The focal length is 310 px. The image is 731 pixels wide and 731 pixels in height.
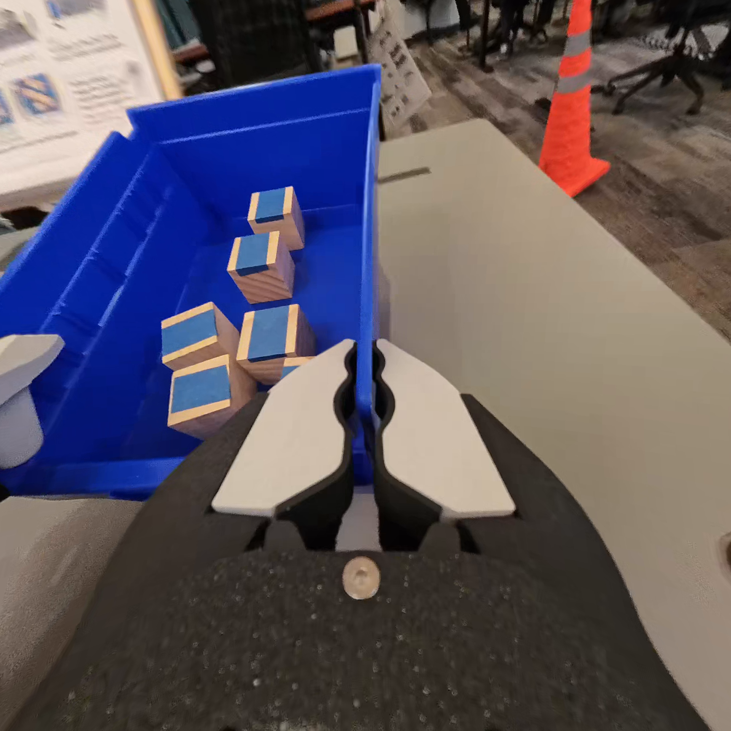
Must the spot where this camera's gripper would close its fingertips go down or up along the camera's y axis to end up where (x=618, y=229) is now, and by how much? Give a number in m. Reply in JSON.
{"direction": "up", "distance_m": 0.597}

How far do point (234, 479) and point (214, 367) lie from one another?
5.50 inches

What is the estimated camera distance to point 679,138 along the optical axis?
1.720 metres

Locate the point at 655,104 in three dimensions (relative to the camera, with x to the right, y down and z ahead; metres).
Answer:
(1.899, -1.707, 2.009)

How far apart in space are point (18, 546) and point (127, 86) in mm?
434

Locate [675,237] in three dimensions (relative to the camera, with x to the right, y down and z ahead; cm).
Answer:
(128.5, -53.3, 127.2)

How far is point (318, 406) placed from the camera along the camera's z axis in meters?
0.090

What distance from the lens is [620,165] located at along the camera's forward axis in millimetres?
1671

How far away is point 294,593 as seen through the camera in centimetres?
4.7

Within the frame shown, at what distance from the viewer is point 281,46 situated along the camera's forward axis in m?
1.395

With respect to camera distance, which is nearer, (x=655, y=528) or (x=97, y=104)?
(x=655, y=528)

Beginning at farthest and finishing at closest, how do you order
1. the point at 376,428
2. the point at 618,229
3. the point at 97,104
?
1. the point at 618,229
2. the point at 97,104
3. the point at 376,428

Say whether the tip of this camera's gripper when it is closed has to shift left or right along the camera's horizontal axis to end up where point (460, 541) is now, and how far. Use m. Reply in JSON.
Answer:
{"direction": "right", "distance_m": 0.019}

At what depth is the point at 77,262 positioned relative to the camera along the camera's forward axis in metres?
0.201

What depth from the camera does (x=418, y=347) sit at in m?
0.268

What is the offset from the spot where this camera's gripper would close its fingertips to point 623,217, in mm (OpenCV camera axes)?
(1183, -668, 1264)

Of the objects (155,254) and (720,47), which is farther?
(720,47)

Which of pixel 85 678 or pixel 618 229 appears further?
pixel 618 229

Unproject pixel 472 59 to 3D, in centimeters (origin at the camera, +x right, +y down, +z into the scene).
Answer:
(124.8, -356.7, 357.1)

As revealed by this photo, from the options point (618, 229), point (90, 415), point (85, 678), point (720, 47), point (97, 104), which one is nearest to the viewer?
point (85, 678)

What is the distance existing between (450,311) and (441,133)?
18.32 inches

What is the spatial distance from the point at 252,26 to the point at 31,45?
1.515 meters

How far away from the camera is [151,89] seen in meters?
0.320

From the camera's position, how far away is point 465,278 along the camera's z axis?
0.310 meters

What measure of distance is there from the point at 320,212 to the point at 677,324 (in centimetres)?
32.1

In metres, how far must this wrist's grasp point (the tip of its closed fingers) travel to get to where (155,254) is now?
0.225

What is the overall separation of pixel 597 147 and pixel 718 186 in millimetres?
681
